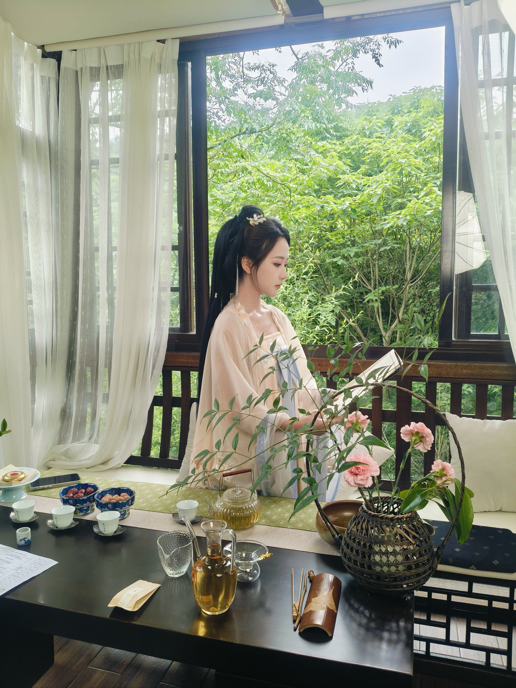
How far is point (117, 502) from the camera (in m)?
1.40
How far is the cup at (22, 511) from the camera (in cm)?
138.4
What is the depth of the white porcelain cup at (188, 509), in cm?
138.7
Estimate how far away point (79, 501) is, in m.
1.42
